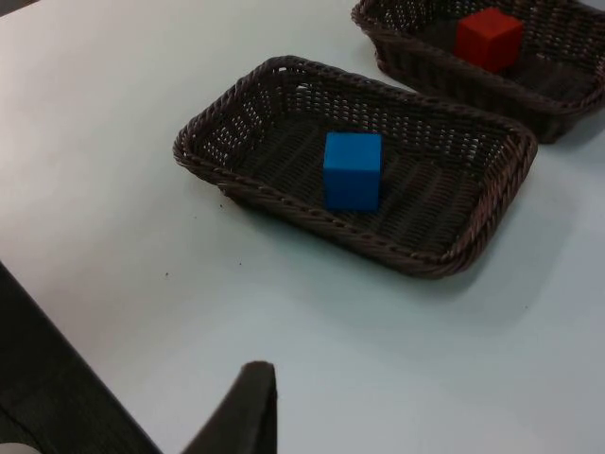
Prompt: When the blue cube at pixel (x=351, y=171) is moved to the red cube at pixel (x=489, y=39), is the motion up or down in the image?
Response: up

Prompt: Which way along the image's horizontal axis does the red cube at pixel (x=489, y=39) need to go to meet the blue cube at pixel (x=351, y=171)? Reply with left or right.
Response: left

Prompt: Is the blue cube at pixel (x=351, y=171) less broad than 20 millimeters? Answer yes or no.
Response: no

